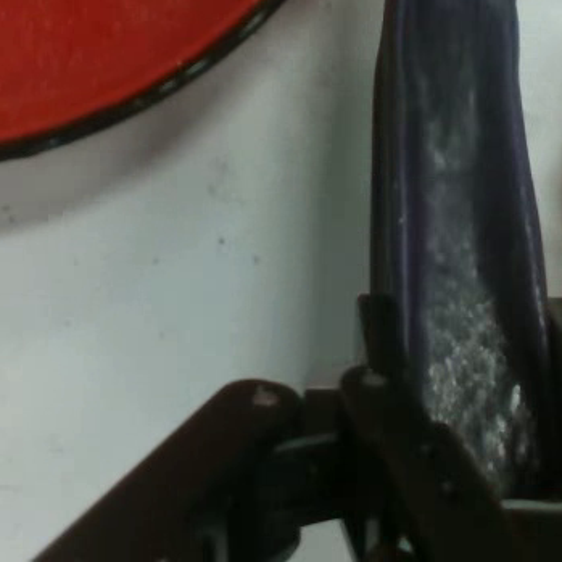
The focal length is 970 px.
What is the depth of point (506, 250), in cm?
18.0
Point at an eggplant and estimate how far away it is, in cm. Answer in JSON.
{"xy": [454, 214], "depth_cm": 18.3}
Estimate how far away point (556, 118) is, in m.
0.27
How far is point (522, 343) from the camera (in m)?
0.17
